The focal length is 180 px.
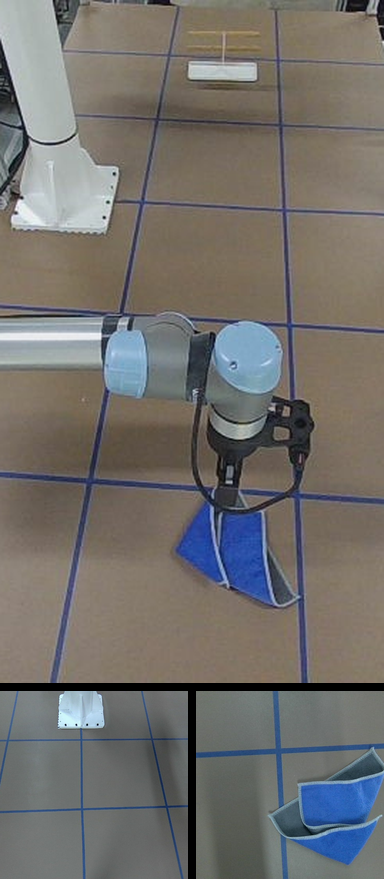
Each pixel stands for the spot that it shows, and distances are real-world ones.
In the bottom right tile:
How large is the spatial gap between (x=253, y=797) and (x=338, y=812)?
0.16 m

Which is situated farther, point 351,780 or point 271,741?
point 271,741

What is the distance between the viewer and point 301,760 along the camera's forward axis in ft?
1.13

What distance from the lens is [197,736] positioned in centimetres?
34.7

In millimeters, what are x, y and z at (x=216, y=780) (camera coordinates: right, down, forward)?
(-137, -8, 349)

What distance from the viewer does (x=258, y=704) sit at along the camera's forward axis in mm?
344

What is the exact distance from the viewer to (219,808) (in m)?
0.35

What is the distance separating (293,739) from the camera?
345mm

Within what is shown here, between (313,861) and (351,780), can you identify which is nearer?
(351,780)

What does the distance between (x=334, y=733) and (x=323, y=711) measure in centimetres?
4.8

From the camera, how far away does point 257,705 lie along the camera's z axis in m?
0.34

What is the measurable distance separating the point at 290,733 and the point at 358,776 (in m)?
0.15

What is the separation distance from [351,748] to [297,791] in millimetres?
135

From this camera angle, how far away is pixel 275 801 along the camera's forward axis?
34.8 centimetres

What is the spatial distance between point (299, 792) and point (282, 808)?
0.04m

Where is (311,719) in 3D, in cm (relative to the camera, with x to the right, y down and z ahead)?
(4.0, -12.4, 34.3)

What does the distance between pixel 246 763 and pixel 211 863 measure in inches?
7.91

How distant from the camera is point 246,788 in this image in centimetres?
34.8

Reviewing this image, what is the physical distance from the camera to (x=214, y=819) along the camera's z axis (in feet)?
1.15

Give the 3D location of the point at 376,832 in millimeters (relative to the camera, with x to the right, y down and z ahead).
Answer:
(170, 93, 347)
